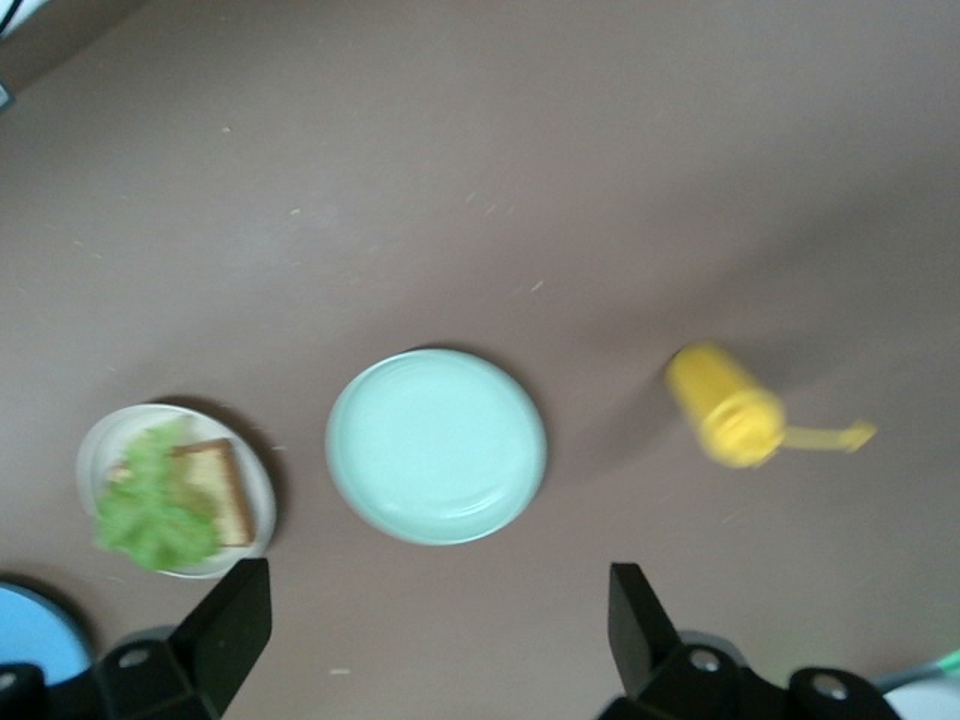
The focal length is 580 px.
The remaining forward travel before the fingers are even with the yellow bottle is 21 centimeters.
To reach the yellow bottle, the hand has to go right.
